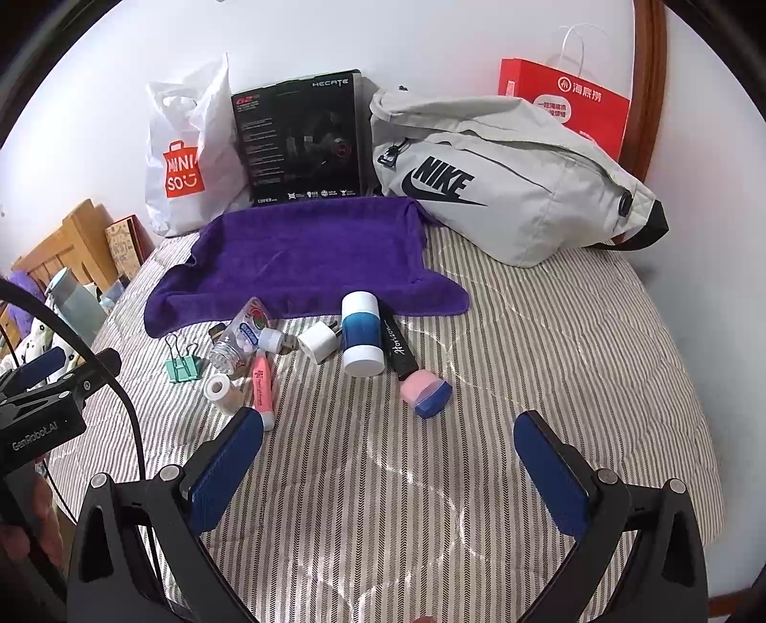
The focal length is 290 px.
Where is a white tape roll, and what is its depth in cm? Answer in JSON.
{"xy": [220, 387], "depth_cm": 23.7}
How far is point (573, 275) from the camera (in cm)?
35.9
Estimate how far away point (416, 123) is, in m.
0.350
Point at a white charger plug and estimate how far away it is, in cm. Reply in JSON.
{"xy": [319, 341], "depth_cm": 26.6}
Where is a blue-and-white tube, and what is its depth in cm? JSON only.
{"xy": [362, 333], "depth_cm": 25.8}
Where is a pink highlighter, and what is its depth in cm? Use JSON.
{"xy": [261, 384], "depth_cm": 25.1}
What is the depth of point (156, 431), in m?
0.221
